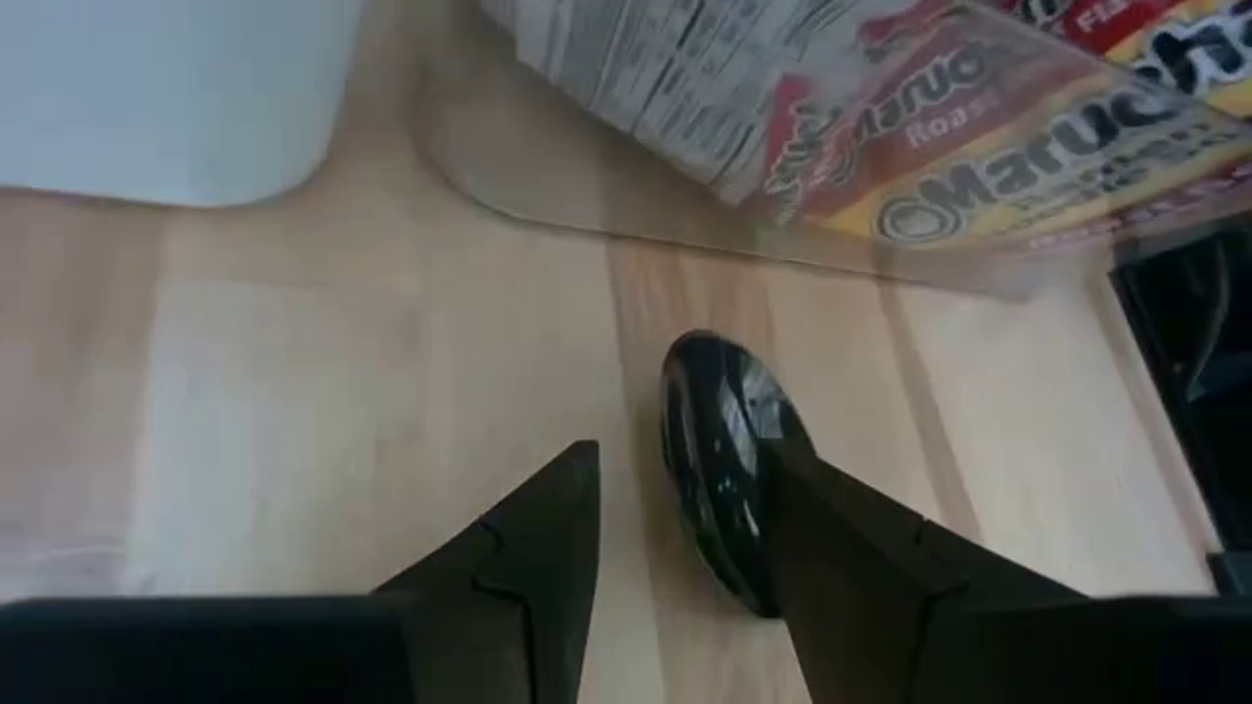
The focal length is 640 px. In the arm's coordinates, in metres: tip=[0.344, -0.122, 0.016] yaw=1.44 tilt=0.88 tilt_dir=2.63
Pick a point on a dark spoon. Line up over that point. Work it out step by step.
Dark spoon: at (715, 470)
Where the gripper would land: (662, 482)
Offset right in the picture ≈ 0.007 m
Offset up in the picture ≈ 0.002 m
Picture right, in the arm's axes = (cos(yaw), sin(yaw)) = (cos(1.44), sin(1.44)) = (0.130, 0.991)
Picture up, in the arm's axes = (-sin(yaw), cos(yaw)) = (-0.991, 0.130)
Move = offset right · picture right + offset up · picture up = 0.007 · (0.130, 0.991) + 0.002 · (-0.991, 0.130) = (-0.001, 0.007) m
New position = tip + move = (0.344, -0.122) + (-0.001, 0.007) = (0.343, -0.115) m
Length of the move = √((-0.001)² + 0.007²) = 0.007 m
Lined up already (within 0.02 m)? 0.007 < 0.02, so yes
